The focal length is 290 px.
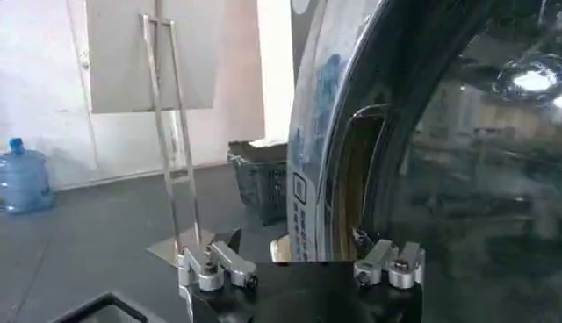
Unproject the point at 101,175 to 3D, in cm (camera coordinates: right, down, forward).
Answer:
(-161.5, 7.7, 254.6)

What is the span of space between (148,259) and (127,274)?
122 mm

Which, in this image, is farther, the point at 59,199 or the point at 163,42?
the point at 59,199

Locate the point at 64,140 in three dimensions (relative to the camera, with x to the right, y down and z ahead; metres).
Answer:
(-1.791, -0.214, 2.343)

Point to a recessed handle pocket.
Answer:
(351, 175)

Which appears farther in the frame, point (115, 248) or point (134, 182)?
point (134, 182)

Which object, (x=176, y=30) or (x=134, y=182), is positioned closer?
(x=176, y=30)

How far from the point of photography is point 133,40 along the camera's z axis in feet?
3.40

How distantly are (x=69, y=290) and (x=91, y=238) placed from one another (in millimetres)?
480

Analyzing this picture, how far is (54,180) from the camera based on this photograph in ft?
7.70

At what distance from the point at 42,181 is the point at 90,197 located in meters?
0.31

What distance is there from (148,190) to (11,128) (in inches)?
41.44

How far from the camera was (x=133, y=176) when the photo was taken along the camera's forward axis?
2709mm

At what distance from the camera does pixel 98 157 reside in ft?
8.28

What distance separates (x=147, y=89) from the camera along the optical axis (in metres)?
1.11

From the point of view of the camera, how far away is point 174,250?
1347 mm

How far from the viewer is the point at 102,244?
55.84 inches

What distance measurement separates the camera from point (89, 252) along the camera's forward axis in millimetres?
1349
